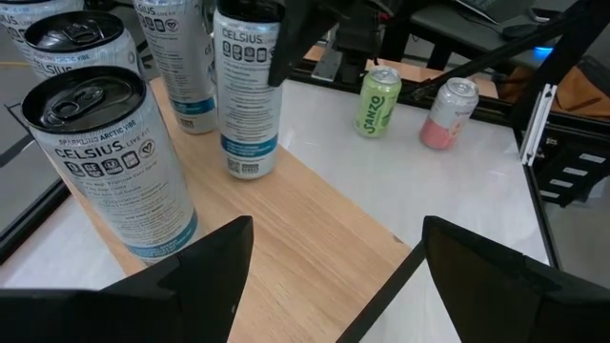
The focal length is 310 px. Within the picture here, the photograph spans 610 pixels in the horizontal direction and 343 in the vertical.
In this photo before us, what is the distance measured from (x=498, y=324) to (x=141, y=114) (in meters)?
0.164

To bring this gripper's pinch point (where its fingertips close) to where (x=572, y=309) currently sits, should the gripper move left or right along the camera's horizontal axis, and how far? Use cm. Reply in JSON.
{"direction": "right", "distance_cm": 3.5}

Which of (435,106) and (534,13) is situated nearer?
(435,106)

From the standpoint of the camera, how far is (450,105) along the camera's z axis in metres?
0.514

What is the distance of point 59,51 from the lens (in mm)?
177

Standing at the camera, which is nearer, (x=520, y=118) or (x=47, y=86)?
(x=47, y=86)

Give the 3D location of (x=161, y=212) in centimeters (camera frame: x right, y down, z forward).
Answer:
(-9.4, 2.5, 19.7)

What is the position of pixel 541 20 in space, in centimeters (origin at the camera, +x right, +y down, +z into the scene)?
(63.6, -41.9, 82.9)

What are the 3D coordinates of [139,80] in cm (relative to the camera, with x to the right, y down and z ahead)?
(-8.9, -5.0, 16.2)

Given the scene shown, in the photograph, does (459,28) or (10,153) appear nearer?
(459,28)

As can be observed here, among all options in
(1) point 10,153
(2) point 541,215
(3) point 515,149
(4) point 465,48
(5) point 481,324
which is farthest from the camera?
(1) point 10,153

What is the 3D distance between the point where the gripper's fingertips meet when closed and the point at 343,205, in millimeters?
210

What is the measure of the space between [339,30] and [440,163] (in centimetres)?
32.3

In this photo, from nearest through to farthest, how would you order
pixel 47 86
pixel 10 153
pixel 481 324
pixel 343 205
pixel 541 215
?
1. pixel 481 324
2. pixel 47 86
3. pixel 343 205
4. pixel 541 215
5. pixel 10 153

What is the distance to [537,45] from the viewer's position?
20.67 inches

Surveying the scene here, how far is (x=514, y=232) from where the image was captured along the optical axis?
0.486 metres

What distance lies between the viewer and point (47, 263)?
0.397 m

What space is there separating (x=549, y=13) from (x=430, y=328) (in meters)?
0.953

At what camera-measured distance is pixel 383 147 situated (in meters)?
0.586

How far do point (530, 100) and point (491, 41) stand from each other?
25.4 centimetres

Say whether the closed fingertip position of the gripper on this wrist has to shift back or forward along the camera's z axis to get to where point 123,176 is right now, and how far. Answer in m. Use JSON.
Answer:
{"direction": "forward", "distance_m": 0.052}

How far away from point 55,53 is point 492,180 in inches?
24.20

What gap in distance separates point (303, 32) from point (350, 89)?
489mm

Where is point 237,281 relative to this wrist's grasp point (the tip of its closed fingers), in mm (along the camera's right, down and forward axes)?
(-31, 12, -19)

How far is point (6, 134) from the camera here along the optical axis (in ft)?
5.523

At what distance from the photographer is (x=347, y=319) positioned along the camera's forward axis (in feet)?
0.803

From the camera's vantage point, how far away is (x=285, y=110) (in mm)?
637
